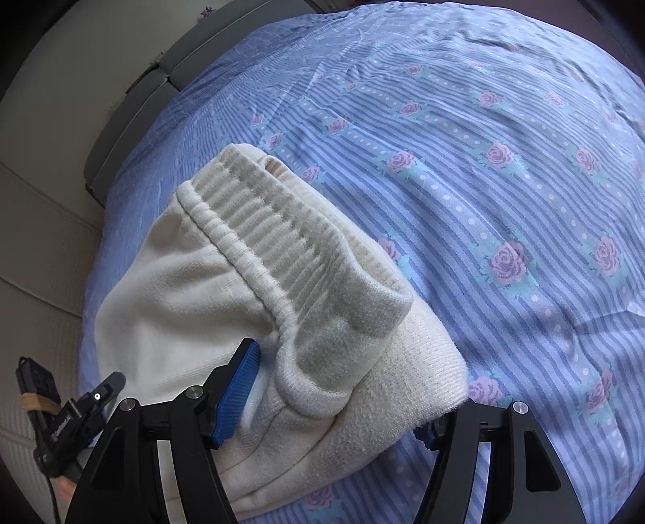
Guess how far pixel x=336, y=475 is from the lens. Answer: Approximately 0.076 m.
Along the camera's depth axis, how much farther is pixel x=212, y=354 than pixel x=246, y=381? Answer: I'd say 0.027 m.
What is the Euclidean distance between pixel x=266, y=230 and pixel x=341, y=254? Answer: Estimated: 0.041 m.
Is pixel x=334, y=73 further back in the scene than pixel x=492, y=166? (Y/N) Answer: Y
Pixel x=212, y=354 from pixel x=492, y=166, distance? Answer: That's roughly 0.199 m.
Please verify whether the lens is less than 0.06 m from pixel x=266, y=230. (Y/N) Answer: N
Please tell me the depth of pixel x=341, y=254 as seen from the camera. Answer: The camera is 0.087 m from pixel x=341, y=254.
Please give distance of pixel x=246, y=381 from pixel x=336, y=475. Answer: 0.053 m or so.
